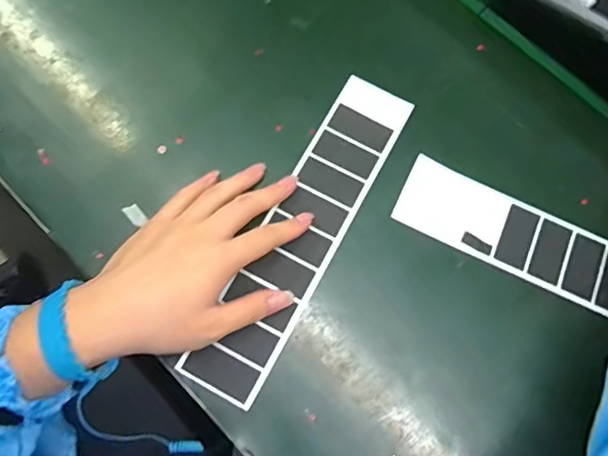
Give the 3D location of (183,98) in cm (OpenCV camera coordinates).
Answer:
(-9.6, -10.4, 41.6)

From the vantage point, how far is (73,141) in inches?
15.71

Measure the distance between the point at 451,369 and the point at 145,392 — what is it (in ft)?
0.93

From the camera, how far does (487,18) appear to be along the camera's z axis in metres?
0.48

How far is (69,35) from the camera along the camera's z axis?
42.9cm

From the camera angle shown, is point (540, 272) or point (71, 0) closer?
point (540, 272)

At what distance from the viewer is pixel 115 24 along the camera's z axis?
0.44 metres

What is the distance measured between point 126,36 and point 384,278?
0.961ft

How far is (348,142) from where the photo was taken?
1.370ft

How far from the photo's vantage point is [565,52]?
1.444 ft

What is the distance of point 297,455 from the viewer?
0.34 m

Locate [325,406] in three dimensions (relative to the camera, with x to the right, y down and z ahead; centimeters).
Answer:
(1.5, 12.1, 35.3)

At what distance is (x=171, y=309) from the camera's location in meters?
0.32

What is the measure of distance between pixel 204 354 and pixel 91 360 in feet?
0.24

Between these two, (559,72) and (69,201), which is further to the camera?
(559,72)

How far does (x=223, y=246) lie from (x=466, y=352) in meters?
0.19

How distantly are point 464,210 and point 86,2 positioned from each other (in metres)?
0.36

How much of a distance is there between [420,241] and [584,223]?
0.13 meters

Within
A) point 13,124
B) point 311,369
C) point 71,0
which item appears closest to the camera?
point 311,369

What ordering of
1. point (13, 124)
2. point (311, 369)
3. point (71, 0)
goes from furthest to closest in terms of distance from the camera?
1. point (71, 0)
2. point (13, 124)
3. point (311, 369)

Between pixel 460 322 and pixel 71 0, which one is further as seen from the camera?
pixel 71 0

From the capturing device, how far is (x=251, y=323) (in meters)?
0.36

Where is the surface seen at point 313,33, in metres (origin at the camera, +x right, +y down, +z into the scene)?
(0.008, -0.168, 0.448)
